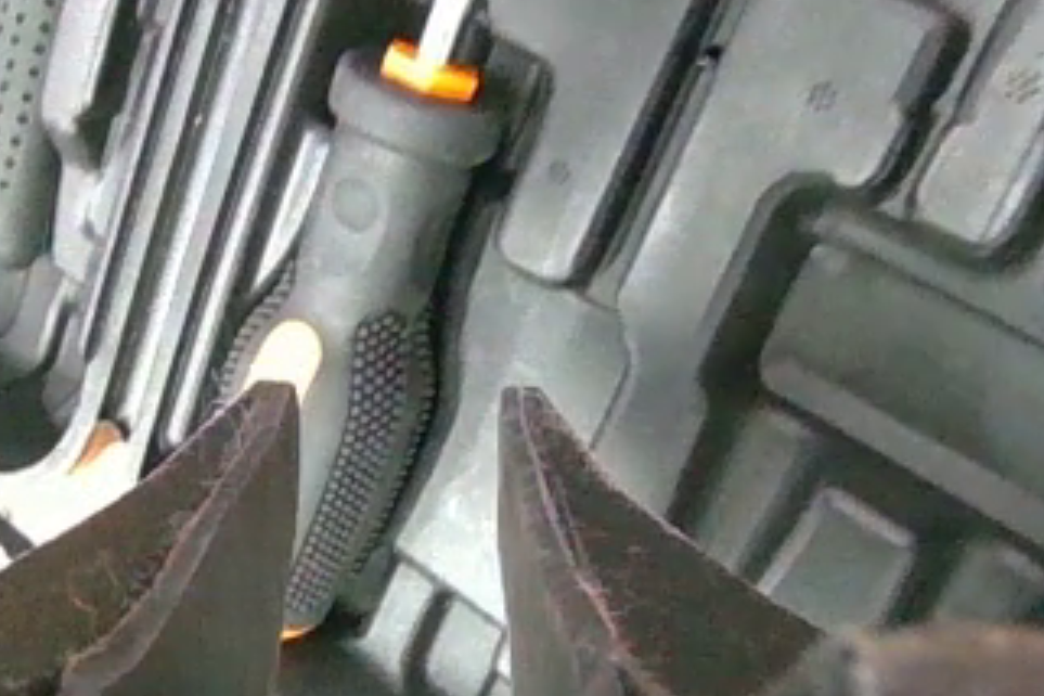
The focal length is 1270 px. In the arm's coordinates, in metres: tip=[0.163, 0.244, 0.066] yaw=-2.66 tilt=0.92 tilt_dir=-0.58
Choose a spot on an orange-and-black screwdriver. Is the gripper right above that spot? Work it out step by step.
Orange-and-black screwdriver: at (339, 326)
Spot straight below the gripper: (553, 364)
Gap right in the picture ≈ -0.025 m
Gap up in the picture ≈ 0.005 m
Picture right, in the arm's axes = (cos(yaw), sin(yaw)) = (cos(-2.66), sin(-2.66)) = (-0.886, -0.463)
Picture up, in the arm's axes = (-sin(yaw), cos(yaw)) = (0.463, -0.886)
Move = gap right * picture right + gap up * picture up = -0.025 * (-0.886, -0.463) + 0.005 * (0.463, -0.886) = (0.024, 0.007) m
New position = tip + move = (0.163, 0.244) + (0.024, 0.007) = (0.187, 0.251) m
Length of the move = sqrt(0.024^2 + 0.007^2) = 0.025 m
Lined up (within 0.02 m)? 0.025 >= 0.02, so no
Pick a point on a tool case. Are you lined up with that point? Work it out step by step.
Tool case: at (990, 17)
Spot straight below the gripper: (553, 364)
Gap right in the picture ≈ 0.059 m
Gap up in the picture ≈ 0.046 m
Picture right, in the arm's axes = (cos(yaw), sin(yaw)) = (cos(-2.66), sin(-2.66)) = (-0.886, -0.463)
Picture up, in the arm's axes = (-sin(yaw), cos(yaw)) = (0.463, -0.886)
Move = gap right * picture right + gap up * picture up = 0.059 * (-0.886, -0.463) + 0.046 * (0.463, -0.886) = (-0.031, -0.068) m
New position = tip + move = (0.163, 0.244) + (-0.031, -0.068) = (0.132, 0.176) m
Length of the move = sqrt((-0.031)^2 + (-0.068)^2) = 0.075 m
Lined up (within 0.02 m)? 0.075 >= 0.02, so no
